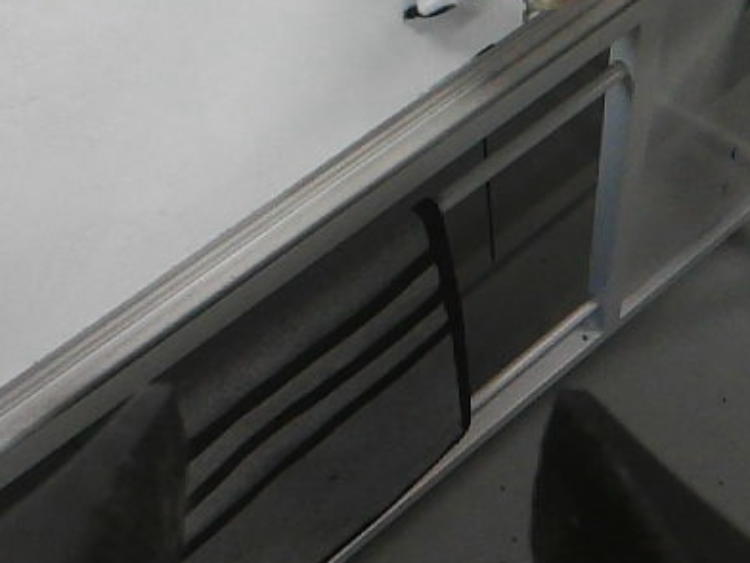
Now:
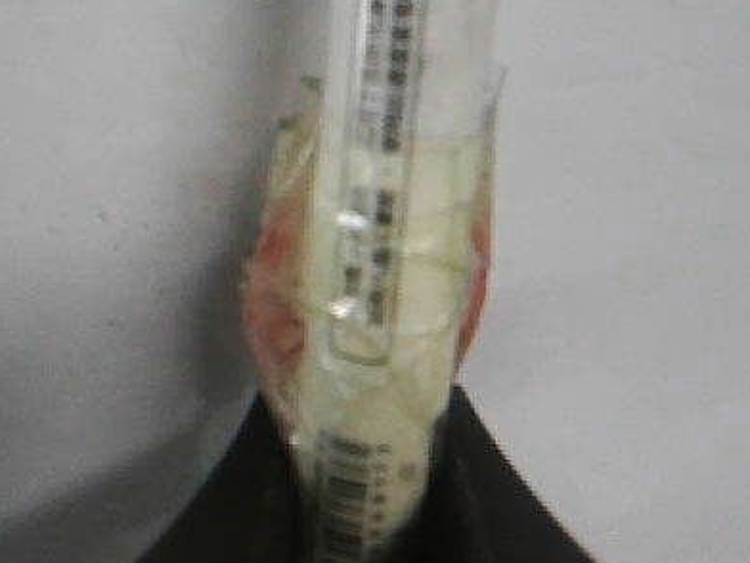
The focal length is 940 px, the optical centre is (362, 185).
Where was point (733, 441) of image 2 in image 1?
[249, 74]
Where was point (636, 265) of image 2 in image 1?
out of view
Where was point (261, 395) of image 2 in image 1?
on the gripper
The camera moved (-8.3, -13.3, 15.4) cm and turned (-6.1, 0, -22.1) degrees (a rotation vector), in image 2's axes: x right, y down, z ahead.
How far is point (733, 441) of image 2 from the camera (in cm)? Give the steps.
Same point in image 1: (249, 74)
Lens distortion: small
Corrected for the turn = (249, 74) rotated by (6.1, 0, 22.1) degrees = (317, -62)
Parallax in y = -62 - 441 = -503 px
Pixels from centre = -62 - 185 = -247 px
Depth = (focal length * move down - pixels from centre * move ahead) / parallax = (940 * (-13.3) - (-247) * 15.4) / (-503) = (-12502 - (-3803.8)) / (-503) = -8698.2 / (-503) = 17.3 cm
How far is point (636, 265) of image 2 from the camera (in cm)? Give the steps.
Same point in image 1: out of view, so can't triangulate
Depth by eye ~ 14.5 cm
